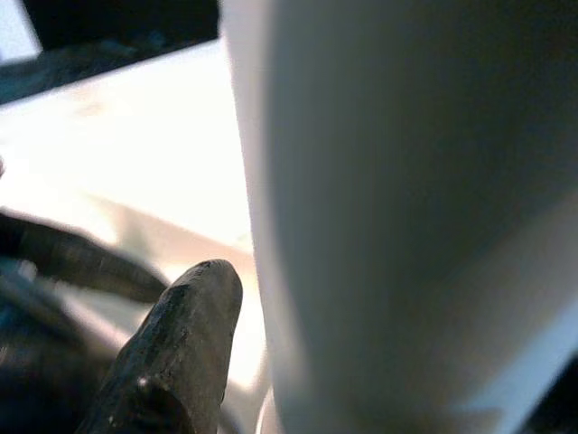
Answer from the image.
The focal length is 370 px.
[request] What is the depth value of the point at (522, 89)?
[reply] It's 9.7 cm away.
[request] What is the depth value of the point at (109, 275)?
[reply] It's 13.7 cm away.
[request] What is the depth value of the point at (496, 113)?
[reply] It's 10.1 cm away.
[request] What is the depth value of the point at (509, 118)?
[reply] It's 10.1 cm away.
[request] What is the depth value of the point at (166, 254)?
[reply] It's 17.6 cm away.
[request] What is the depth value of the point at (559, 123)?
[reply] It's 10.0 cm away.
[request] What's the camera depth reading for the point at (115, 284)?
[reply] Somewhere near 13.7 cm.
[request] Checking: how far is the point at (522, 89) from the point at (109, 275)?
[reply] I'd say 14.7 cm.
